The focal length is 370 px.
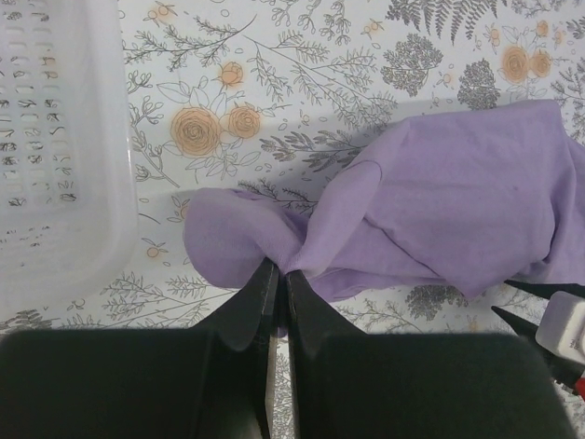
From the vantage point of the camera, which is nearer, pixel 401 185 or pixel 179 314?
pixel 179 314

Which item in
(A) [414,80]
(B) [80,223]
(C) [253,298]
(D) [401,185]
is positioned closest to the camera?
(C) [253,298]

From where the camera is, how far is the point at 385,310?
0.375m

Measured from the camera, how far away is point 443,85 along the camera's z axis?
376mm

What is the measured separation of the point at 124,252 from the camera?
7.22 inches

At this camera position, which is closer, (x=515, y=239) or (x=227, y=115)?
(x=227, y=115)

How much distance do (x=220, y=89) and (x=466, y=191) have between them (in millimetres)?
241

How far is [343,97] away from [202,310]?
8.95 inches

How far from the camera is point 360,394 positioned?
3.0cm

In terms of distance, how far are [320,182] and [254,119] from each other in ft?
0.266

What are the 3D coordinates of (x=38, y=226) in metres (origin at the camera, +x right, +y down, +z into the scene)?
(-0.184, 0.005, 0.258)

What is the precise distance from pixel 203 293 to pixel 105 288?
0.076 meters

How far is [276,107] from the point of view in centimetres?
31.5

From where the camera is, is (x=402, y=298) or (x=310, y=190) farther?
(x=402, y=298)

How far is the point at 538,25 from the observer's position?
41.5 centimetres

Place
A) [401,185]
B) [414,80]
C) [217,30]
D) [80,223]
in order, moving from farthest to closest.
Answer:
[414,80] → [401,185] → [217,30] → [80,223]

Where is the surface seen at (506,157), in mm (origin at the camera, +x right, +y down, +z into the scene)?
(209, -61, 360)

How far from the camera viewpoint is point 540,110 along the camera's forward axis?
1.237 feet

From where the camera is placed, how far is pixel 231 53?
0.297 m

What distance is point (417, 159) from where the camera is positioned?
0.329m

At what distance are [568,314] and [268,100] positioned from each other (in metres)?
0.268

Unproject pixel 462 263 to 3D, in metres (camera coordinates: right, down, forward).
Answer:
(0.164, 0.042, 0.355)

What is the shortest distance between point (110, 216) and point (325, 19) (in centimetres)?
25.7
